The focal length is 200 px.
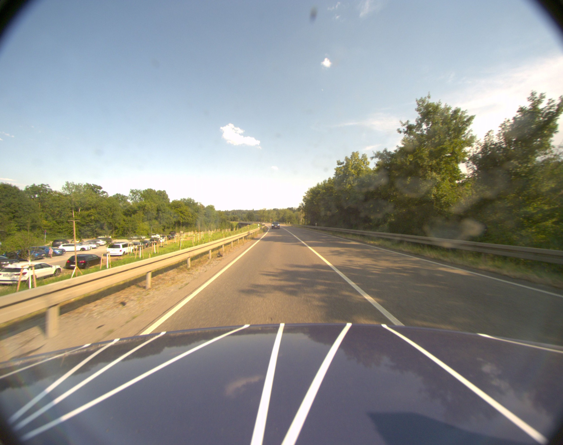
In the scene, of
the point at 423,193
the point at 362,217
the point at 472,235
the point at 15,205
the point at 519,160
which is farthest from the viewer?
the point at 15,205

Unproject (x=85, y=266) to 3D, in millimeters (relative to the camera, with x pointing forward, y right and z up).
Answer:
(21448, -21341, -4491)

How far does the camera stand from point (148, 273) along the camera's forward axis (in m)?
4.69

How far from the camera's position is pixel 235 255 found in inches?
410

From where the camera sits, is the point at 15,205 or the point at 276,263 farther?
the point at 15,205

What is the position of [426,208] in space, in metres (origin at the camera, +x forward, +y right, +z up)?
(12.66, 9.18, 1.05)

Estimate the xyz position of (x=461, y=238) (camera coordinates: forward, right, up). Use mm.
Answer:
(10043, 9096, -703)

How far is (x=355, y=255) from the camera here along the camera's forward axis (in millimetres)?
9478

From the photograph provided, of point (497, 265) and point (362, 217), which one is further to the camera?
point (362, 217)

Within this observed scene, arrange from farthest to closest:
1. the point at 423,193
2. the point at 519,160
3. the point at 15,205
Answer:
the point at 15,205 → the point at 423,193 → the point at 519,160

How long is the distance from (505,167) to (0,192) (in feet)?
229

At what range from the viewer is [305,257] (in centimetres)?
927

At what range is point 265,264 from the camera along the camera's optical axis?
26.0 ft

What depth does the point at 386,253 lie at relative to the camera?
10.1 meters

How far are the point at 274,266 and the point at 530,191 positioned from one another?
34.2 ft

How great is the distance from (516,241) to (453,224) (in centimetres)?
250

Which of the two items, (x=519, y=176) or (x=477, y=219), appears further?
(x=477, y=219)

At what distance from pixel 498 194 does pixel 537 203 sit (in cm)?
118

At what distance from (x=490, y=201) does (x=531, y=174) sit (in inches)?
63.6

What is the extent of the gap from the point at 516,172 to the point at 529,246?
10.9ft

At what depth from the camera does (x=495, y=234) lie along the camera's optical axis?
8531 mm

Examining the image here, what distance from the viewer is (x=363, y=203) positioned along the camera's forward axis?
22.8m

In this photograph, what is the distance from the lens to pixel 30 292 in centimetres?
1158
